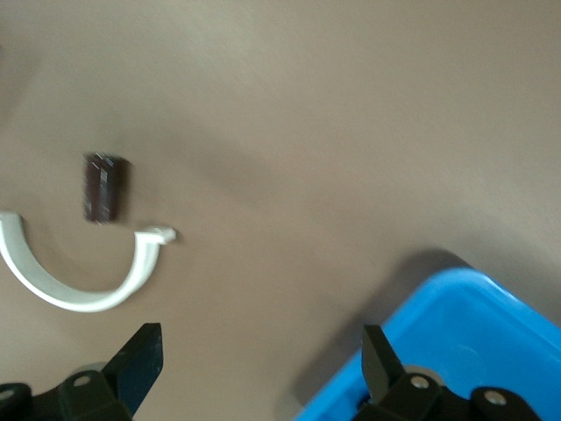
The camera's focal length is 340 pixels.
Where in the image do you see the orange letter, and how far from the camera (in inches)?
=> This photo doesn't show any orange letter.
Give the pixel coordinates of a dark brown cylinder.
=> (102,189)
